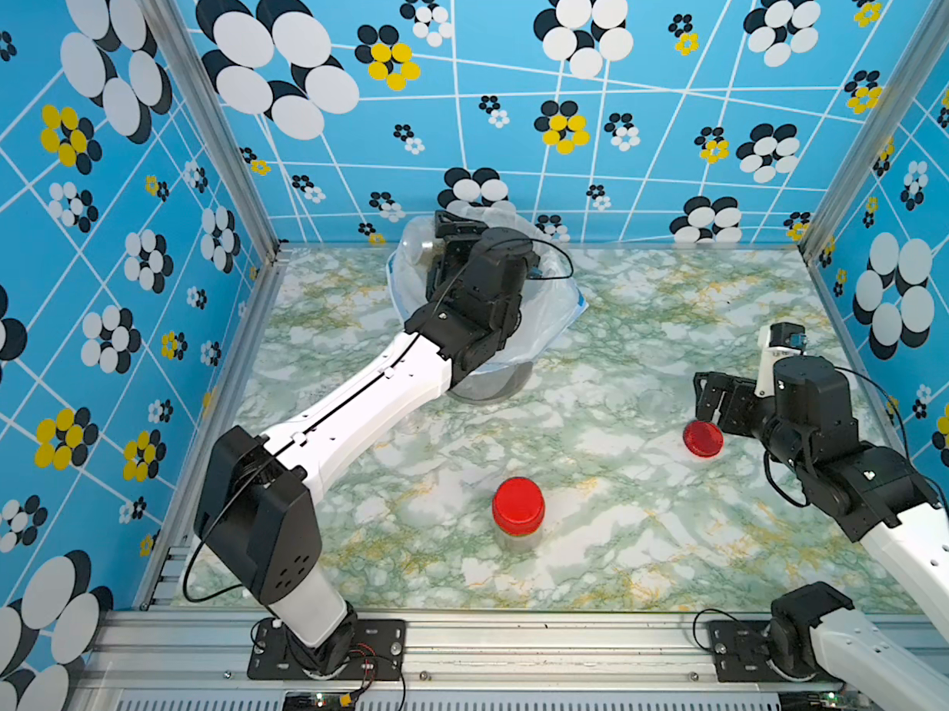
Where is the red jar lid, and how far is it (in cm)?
(705, 440), 92.9 cm
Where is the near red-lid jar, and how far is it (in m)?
(518, 505), 0.753 m
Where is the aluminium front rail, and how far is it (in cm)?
(458, 676), 74.1 cm
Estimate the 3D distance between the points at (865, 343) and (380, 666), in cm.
99.8
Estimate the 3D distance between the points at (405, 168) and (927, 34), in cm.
89.4
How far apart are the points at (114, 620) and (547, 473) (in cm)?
65.1
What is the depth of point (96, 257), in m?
0.743
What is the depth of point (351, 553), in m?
0.833
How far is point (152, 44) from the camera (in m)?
0.871
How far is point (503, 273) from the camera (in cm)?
58.9
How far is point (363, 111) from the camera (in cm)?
103.2
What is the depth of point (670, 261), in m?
1.214
